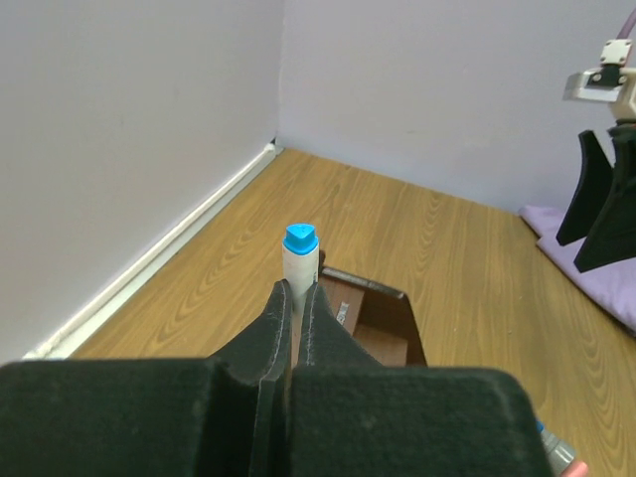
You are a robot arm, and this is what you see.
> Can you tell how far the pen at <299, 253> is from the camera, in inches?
About 5.5 inches.
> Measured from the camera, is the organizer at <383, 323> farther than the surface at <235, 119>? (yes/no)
No
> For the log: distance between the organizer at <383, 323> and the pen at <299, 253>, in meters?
It comes to 0.209 meters.
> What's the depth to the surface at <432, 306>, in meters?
Looks like 0.484 meters.
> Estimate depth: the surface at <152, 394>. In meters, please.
Roughly 0.032 meters from the viewpoint.
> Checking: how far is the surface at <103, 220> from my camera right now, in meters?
That's 0.418 meters.
